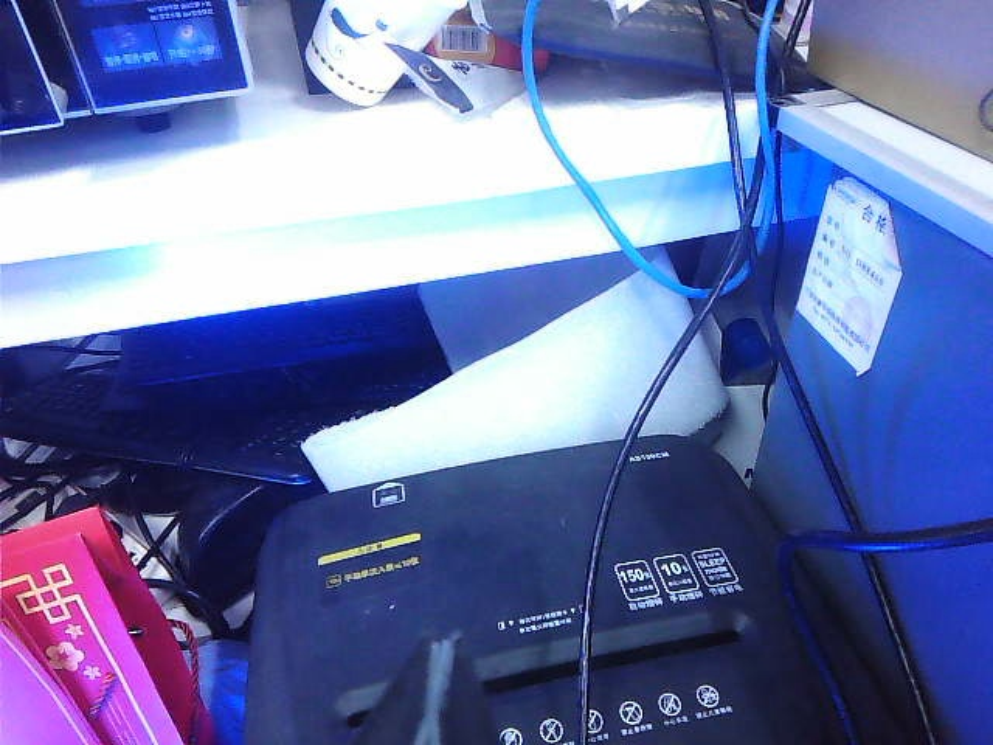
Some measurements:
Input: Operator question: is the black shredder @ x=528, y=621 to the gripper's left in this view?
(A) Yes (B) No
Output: B
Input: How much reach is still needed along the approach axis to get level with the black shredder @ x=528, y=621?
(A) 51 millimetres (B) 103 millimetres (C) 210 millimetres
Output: C
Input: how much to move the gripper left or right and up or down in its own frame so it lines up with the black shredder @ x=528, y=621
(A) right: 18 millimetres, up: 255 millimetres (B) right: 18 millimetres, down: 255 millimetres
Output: B
